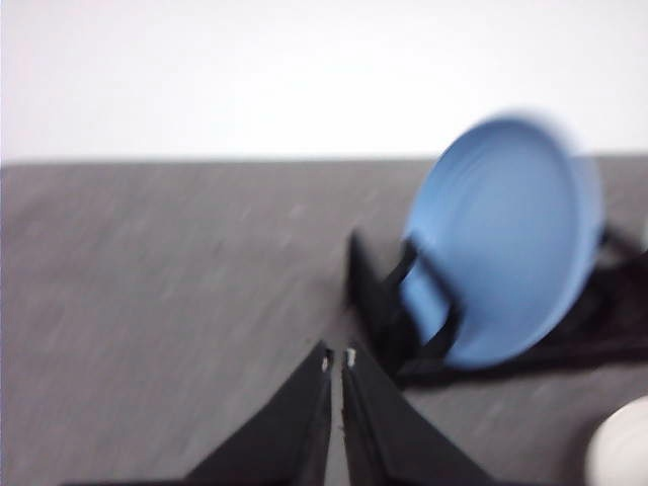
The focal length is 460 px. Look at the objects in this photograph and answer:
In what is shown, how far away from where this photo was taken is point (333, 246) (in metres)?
0.524

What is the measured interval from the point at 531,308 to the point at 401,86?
1.698ft

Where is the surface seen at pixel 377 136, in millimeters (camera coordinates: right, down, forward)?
(67, -176, 764)

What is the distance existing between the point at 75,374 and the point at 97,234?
0.217m

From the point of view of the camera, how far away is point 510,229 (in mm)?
350

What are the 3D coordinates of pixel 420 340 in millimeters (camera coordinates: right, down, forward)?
(65, 76, 356)

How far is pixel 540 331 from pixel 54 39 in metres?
0.697

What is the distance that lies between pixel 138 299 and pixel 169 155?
1.183 feet

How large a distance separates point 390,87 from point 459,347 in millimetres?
499

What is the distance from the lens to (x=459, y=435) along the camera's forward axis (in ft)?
1.042

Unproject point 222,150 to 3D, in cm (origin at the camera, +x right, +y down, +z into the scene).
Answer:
(-18.4, -14.7, 73.7)

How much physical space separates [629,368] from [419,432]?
1.242 ft

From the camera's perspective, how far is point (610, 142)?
0.841 metres

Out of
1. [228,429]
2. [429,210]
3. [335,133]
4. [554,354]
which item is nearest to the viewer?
[228,429]

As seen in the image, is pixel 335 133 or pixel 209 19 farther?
pixel 335 133

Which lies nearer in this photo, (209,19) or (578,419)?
(578,419)

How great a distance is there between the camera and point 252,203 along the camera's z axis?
0.609 metres

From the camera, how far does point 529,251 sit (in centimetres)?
32.1

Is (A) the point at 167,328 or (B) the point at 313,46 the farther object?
(B) the point at 313,46

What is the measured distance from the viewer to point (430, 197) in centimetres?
43.3

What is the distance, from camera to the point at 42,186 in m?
0.626

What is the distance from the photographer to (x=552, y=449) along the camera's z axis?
31.0cm

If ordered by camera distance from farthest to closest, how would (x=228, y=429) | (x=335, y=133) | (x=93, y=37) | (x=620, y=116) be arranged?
1. (x=620, y=116)
2. (x=335, y=133)
3. (x=93, y=37)
4. (x=228, y=429)
